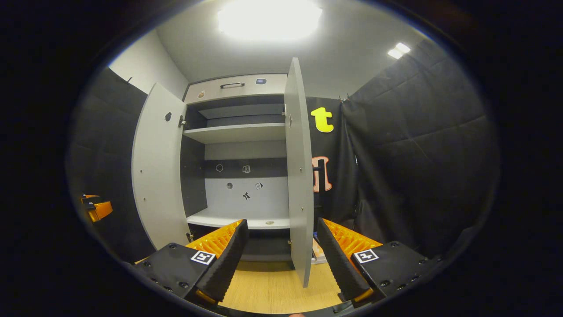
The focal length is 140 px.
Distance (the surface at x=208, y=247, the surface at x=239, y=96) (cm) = 58.6
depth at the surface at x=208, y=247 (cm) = 7.9
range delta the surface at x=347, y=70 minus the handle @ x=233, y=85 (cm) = 49.0
